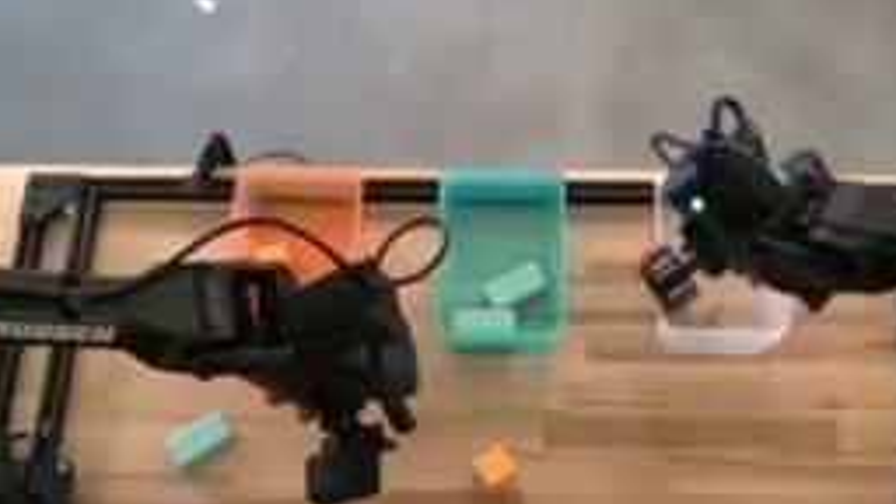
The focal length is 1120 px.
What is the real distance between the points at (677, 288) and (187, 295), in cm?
42.6
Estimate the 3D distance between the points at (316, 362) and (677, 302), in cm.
32.3
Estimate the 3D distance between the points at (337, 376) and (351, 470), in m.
0.07
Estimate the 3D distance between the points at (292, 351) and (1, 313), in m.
0.19
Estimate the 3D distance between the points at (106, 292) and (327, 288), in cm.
14.9
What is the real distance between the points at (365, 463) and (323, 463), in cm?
3.6
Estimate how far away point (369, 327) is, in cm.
80.2
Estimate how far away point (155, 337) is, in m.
0.75
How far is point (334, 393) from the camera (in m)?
0.88
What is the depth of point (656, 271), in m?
0.96
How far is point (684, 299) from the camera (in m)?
0.97
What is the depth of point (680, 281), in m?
0.97
